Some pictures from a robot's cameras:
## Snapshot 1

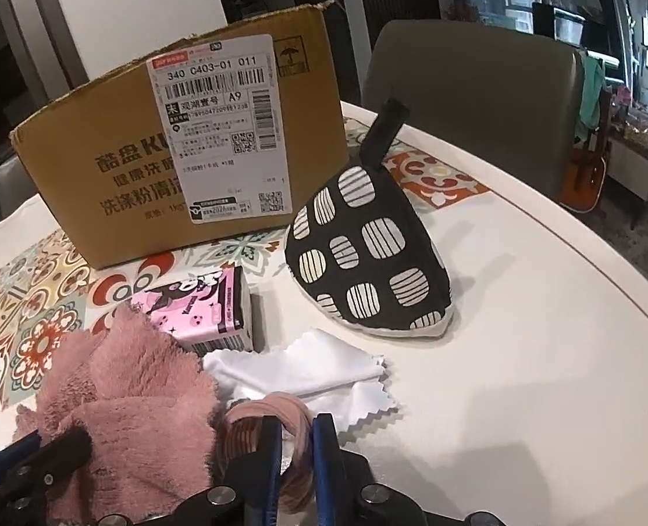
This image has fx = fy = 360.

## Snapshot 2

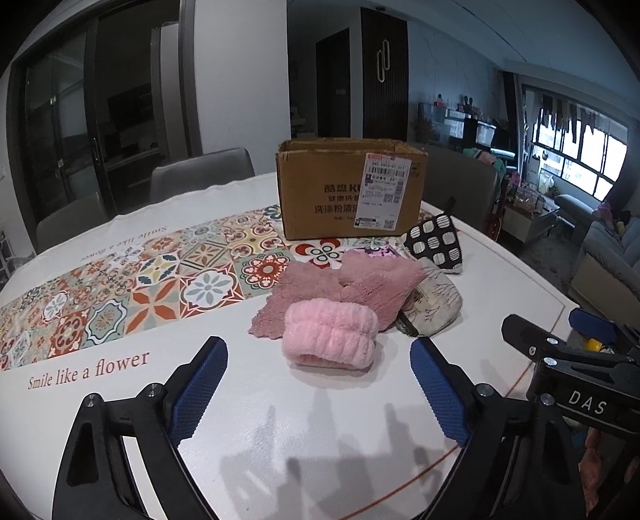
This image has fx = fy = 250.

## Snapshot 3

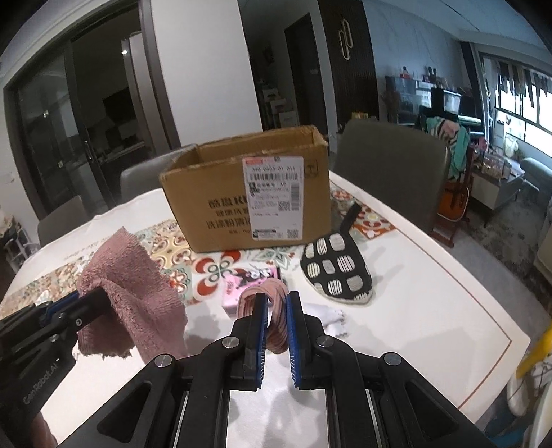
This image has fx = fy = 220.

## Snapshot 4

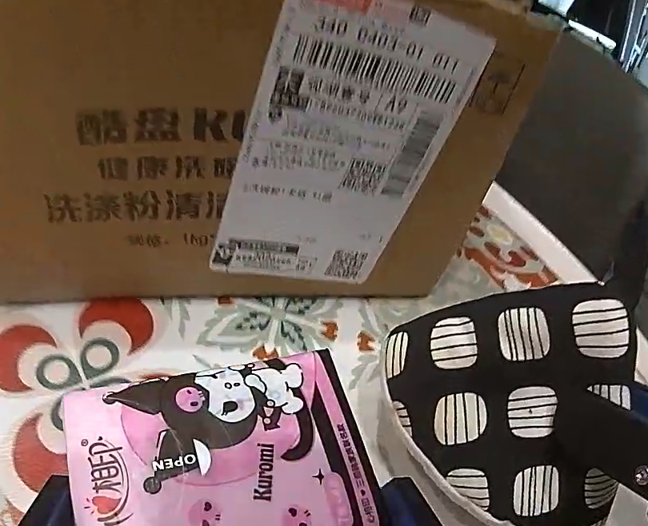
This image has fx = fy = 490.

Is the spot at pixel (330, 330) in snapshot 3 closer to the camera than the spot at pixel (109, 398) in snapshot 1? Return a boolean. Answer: False
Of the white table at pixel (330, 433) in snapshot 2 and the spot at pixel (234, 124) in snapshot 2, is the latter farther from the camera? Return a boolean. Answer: True
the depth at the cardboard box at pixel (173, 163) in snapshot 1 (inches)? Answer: 8.5
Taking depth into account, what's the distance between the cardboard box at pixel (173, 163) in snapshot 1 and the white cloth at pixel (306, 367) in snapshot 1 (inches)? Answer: 6.2
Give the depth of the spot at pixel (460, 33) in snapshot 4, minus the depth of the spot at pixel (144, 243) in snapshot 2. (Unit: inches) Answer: -11.6
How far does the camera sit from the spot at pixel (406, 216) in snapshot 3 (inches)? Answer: 16.1
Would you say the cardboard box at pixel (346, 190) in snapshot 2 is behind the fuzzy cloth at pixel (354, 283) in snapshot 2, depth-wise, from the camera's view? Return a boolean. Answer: True
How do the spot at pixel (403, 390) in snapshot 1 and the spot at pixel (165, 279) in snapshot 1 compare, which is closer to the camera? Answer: spot at pixel (403, 390) in snapshot 1
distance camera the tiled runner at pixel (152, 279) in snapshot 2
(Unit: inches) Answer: 13.2
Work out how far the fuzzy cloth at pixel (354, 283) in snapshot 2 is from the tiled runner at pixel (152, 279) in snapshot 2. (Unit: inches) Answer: 12.4
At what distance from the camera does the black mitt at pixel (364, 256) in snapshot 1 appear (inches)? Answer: 6.3
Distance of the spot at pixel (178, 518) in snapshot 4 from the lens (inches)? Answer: 3.6
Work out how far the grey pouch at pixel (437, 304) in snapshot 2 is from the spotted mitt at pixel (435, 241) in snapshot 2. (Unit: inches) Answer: 4.2
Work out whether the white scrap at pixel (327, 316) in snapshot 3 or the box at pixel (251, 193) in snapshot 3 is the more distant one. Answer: box
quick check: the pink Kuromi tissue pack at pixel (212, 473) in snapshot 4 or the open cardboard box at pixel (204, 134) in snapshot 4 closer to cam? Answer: pink Kuromi tissue pack
